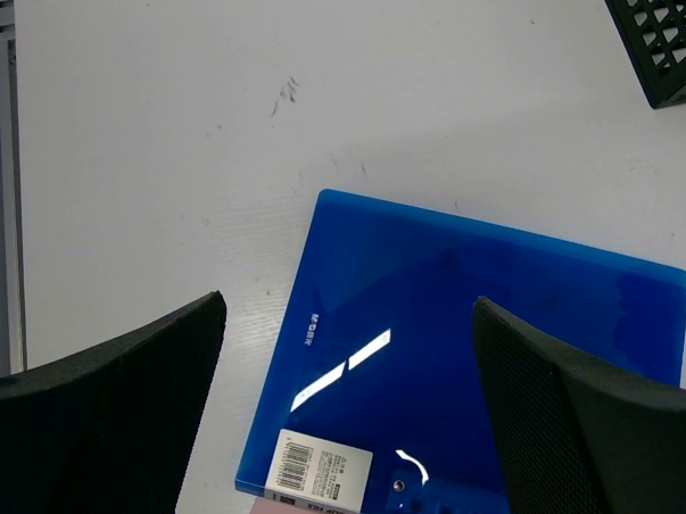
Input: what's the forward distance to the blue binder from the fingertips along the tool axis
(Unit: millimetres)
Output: 64
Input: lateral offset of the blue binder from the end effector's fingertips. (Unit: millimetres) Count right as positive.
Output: +13
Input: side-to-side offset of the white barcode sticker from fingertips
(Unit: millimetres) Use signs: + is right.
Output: -27
